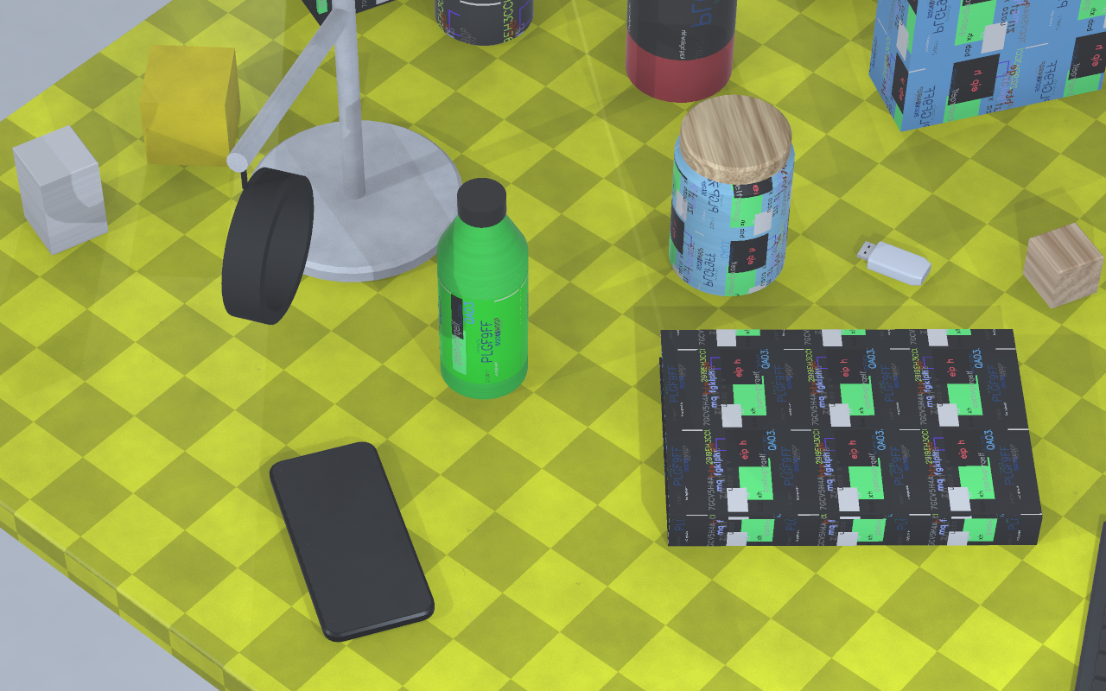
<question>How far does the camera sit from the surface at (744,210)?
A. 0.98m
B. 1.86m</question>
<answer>B</answer>
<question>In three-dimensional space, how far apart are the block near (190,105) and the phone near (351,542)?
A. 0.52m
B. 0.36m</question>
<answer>B</answer>
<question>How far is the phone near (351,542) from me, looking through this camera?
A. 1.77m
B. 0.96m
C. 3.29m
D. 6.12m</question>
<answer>A</answer>
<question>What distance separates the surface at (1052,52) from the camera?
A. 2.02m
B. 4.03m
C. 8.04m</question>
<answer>A</answer>
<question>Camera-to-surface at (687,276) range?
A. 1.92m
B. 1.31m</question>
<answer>A</answer>
